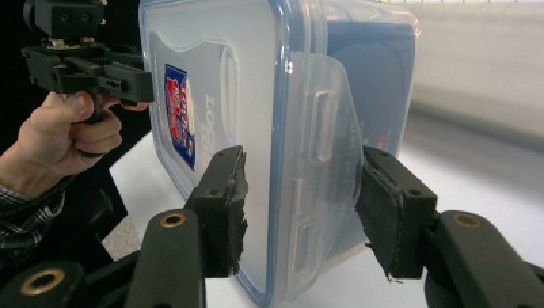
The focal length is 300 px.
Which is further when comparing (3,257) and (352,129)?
(3,257)

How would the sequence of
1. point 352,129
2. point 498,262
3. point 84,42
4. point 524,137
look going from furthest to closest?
point 84,42
point 524,137
point 352,129
point 498,262

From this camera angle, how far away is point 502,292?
1.96 inches

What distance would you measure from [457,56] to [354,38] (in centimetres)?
25.7

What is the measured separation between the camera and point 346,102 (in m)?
0.093

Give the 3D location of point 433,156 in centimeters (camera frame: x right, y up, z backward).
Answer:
(14.0, -0.2, -25.3)

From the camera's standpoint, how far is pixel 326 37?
8.7cm

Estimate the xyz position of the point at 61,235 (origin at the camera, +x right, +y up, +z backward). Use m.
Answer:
(-0.289, -0.112, -0.406)

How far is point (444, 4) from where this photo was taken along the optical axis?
1.128 feet

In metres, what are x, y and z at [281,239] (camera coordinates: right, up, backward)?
(0.003, -0.030, -0.102)

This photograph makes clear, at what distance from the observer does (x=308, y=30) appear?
3.26 inches

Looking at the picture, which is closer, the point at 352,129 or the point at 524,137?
the point at 352,129

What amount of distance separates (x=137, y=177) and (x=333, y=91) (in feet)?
1.446

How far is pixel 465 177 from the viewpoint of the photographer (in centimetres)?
23.0

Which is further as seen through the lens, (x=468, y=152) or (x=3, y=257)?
(x=3, y=257)

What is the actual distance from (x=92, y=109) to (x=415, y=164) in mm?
290

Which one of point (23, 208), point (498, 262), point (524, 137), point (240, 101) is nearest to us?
point (498, 262)

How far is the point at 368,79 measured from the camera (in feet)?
0.369

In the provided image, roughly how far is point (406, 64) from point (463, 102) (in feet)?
0.539

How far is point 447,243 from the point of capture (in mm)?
65

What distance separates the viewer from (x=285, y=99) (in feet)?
0.276

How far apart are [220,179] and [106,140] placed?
0.274m

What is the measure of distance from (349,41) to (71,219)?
470 mm
